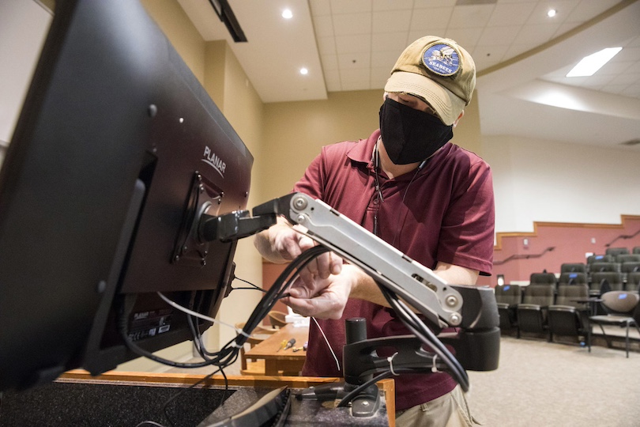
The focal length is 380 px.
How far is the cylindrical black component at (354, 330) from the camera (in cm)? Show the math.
Edges: (355, 317), (355, 342)
Physical size ≈ 4.6 cm
Apparent size = 342 − 317 = 25 px
Depth = focal length × physical size ÷ apparent size = 380 × 4.6 ÷ 25 = 69.9 cm
